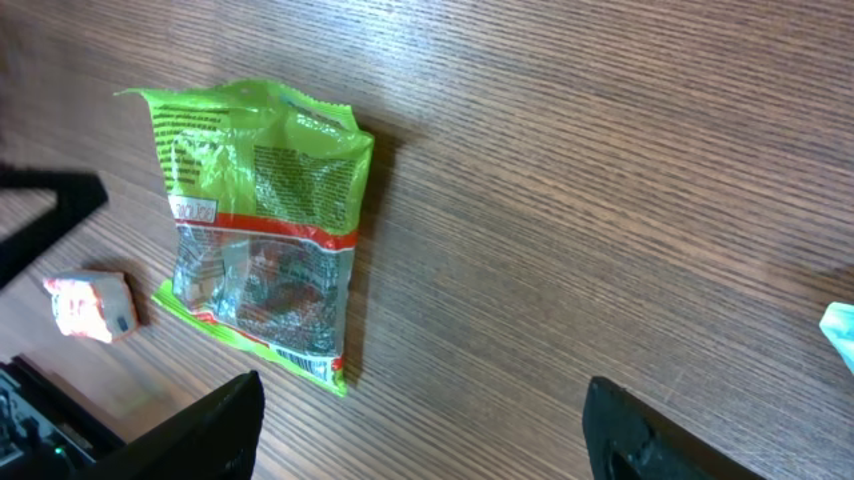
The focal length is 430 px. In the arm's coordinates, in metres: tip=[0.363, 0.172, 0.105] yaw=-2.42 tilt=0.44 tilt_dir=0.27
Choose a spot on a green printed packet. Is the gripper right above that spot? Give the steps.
Green printed packet: pixel (264, 148)
Spot straight below the gripper: (523, 259)
Gap right in the image ≈ -0.126 m
Gap up in the image ≈ 0.049 m
Image right, in the arm's axes = (cos(yaw), sin(yaw)) = (cos(-2.42), sin(-2.42)) = (-0.751, -0.661)
Image up, in the arm's axes = (-sin(yaw), cos(yaw)) = (0.661, -0.751)
Move = gap right × image right + gap up × image up = -0.126 × (-0.751, -0.661) + 0.049 × (0.661, -0.751) = (0.127, 0.046) m
New position = tip + move = (0.363, 0.172) + (0.127, 0.046) = (0.490, 0.218) m
Length of the move = √(0.127² + 0.046²) = 0.135 m
Lined up (within 0.02 m)? 0.135 ≥ 0.02, so no
